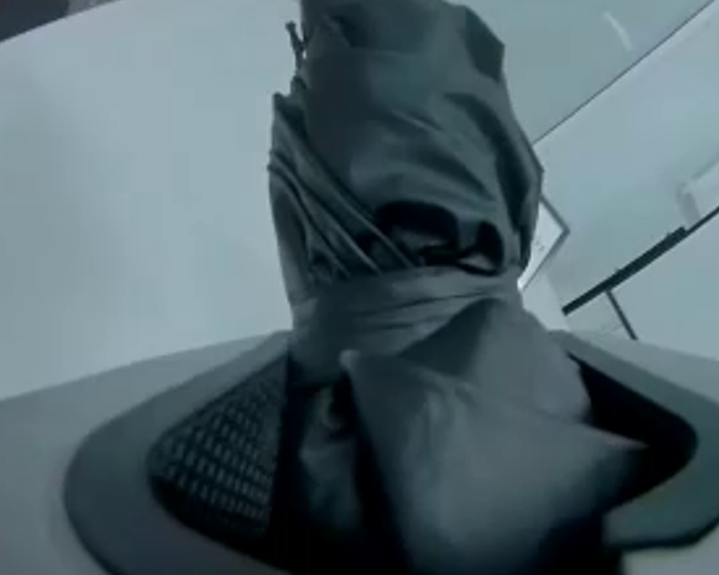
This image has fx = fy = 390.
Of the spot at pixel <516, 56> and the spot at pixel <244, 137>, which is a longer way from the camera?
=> The spot at pixel <516, 56>
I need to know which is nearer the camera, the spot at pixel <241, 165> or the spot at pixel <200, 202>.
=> The spot at pixel <200, 202>
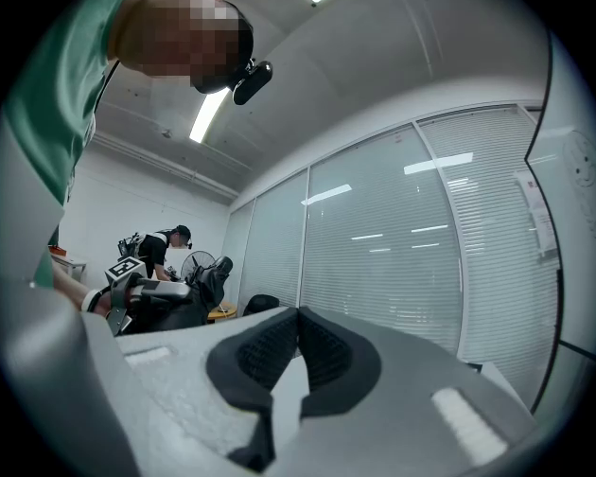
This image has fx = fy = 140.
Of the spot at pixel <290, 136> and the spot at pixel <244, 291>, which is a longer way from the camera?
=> The spot at pixel <290, 136>
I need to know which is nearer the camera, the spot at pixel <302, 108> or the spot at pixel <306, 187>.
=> The spot at pixel <306, 187>
